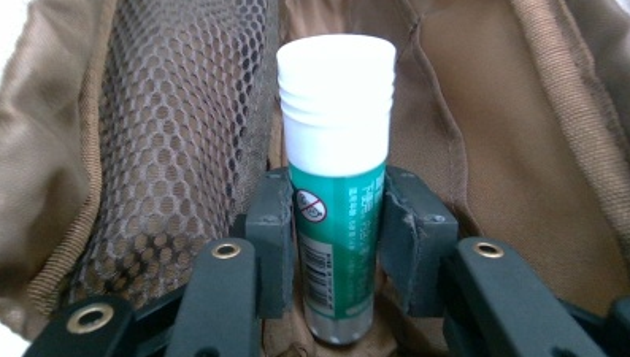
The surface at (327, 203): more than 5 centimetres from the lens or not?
yes

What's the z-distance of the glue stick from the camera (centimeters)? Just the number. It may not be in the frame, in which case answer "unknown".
8.3

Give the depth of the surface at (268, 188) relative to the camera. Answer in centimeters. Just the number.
8.9

